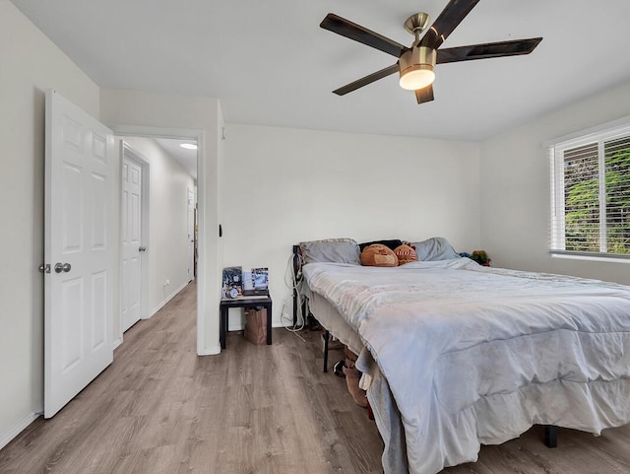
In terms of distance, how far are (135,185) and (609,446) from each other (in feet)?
15.3

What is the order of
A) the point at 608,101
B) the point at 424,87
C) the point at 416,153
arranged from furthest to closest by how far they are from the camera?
the point at 416,153, the point at 608,101, the point at 424,87

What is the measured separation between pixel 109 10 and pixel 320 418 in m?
2.68

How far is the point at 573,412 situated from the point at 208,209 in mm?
2826

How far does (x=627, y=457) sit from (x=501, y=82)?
2.62 metres

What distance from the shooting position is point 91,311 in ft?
7.22

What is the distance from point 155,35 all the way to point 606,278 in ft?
13.5

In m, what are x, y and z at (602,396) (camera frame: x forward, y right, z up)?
(1.49, 1.45, -0.80)

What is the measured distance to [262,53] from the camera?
2109 millimetres

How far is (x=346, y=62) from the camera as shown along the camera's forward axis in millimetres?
2207

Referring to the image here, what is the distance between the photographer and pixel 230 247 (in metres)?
3.44

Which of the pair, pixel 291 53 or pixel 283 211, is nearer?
pixel 291 53

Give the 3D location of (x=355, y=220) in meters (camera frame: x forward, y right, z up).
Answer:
(3.79, 0.52, 0.21)

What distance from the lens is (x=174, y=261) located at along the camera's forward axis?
5223 mm

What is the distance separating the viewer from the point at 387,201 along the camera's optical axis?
390 cm

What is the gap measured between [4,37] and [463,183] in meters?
4.53

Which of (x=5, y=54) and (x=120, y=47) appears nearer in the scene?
(x=5, y=54)

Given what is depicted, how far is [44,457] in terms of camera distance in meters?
1.47

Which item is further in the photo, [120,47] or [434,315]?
[120,47]

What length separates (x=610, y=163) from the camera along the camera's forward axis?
2691 mm

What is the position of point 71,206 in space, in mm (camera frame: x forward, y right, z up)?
(1985, -1634, 205)

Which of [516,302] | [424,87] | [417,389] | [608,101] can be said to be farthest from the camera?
[608,101]

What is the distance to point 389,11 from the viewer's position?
66.6 inches
